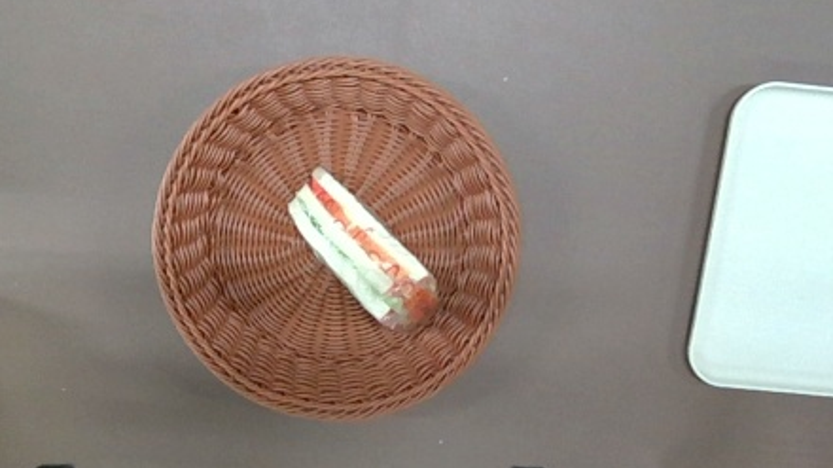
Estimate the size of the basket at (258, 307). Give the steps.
Actual span: about 29.2 cm
Opposite edges: (209, 367), (465, 111)
Span in pixels = sqrt((465 - 209)^2 + (367 - 111)^2) = 362 px
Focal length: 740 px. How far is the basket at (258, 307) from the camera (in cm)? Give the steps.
Depth = focal length * actual span / span in pixels = 740 * 29.2 / 362 = 59.7 cm
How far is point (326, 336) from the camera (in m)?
0.644
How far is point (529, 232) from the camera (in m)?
0.636
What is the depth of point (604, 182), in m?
0.626
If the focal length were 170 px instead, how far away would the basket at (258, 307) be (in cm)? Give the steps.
Depth = focal length * actual span / span in pixels = 170 * 29.2 / 362 = 13.7 cm
